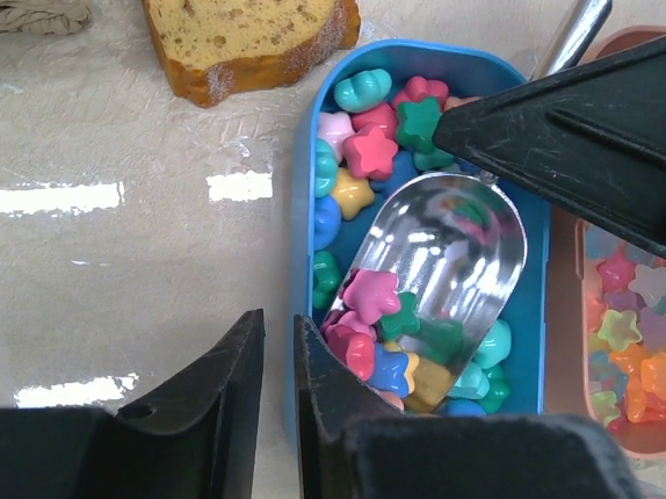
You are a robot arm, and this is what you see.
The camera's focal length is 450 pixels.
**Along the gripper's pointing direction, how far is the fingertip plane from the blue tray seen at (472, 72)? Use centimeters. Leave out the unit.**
9.3

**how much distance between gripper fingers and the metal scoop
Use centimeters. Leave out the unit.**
7.4

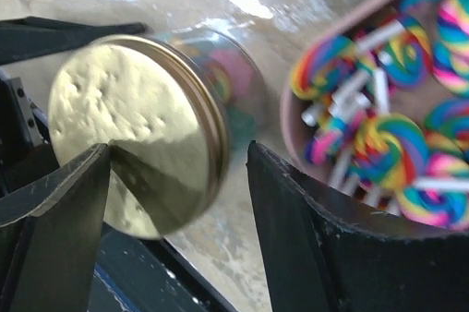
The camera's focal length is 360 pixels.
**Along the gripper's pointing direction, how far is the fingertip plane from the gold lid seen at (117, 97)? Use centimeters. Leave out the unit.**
0.9

